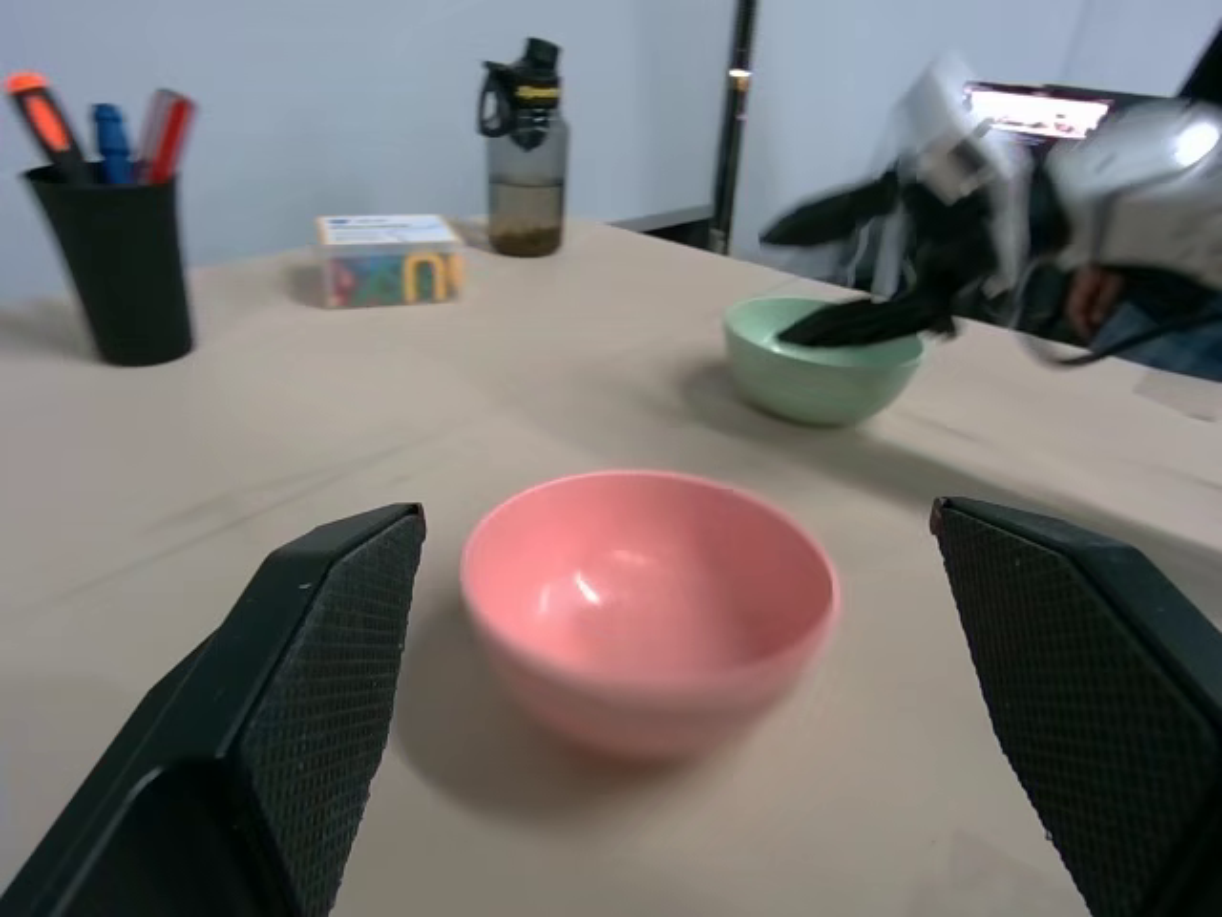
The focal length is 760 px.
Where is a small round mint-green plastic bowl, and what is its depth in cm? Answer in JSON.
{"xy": [823, 358], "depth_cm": 44.5}
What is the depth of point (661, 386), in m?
0.521
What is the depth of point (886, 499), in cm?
40.5
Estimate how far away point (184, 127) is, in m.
0.459
